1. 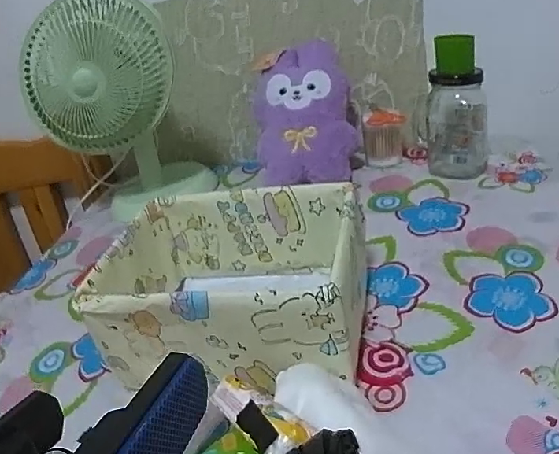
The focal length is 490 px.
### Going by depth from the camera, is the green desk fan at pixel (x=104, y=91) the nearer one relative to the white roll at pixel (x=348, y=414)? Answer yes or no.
No.

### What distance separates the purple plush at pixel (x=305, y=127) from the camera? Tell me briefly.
Approximately 25.2 inches.

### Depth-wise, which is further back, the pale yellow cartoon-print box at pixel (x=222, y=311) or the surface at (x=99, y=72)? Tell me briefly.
The more distant is the surface at (x=99, y=72).

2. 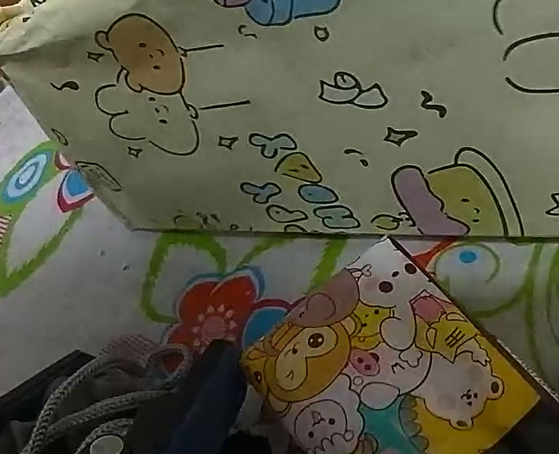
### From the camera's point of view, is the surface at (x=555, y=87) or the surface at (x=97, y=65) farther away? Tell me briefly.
The surface at (x=97, y=65) is further away.

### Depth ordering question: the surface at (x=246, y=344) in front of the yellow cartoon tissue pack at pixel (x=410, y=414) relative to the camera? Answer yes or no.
No.

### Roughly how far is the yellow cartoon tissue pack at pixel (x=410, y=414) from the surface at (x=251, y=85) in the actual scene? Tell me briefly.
~3.2 inches

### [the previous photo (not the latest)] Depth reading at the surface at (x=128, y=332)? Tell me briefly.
Depth: 13.1 inches.

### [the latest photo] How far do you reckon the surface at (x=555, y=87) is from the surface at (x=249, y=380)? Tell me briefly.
Approximately 3.8 inches.

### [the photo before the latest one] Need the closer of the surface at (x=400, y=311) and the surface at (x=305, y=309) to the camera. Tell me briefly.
Closer: the surface at (x=305, y=309)

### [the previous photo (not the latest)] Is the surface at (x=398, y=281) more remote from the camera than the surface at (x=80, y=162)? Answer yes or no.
No.

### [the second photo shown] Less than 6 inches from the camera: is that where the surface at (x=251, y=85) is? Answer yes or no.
Yes.

